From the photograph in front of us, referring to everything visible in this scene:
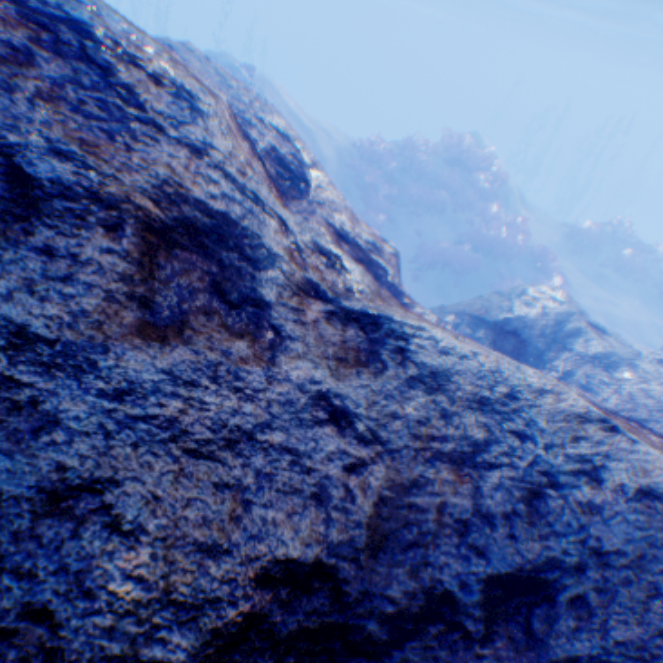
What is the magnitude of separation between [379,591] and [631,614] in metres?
1.25

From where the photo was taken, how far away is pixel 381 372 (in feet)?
9.82

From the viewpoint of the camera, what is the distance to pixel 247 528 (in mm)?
2056

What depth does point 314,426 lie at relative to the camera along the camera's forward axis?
2510 millimetres

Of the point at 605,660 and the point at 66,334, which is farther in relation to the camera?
the point at 605,660

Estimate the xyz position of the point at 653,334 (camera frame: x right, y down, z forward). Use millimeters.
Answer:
(11416, 290, 22855)

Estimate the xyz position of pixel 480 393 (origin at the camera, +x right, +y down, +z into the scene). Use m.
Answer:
(0.80, 0.37, 3.32)

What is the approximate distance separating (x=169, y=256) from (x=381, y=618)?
1.79 m

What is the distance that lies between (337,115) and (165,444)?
264ft

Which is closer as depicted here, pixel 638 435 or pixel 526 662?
pixel 526 662

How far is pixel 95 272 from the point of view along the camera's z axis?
6.98ft

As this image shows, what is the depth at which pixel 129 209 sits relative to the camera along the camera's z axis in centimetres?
237

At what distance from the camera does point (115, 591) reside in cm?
167

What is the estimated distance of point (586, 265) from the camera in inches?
1022

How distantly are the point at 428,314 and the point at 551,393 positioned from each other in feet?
6.77

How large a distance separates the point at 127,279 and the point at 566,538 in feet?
7.89

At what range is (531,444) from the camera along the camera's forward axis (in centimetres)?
324

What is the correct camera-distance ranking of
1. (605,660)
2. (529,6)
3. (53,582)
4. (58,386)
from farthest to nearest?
(529,6) → (605,660) → (58,386) → (53,582)

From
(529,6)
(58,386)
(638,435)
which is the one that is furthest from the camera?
(529,6)

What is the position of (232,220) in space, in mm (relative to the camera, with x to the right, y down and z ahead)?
(-501, -532, 2874)

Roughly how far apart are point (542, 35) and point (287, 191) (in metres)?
64.0

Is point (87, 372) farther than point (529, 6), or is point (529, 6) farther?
point (529, 6)

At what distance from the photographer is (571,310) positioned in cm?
968
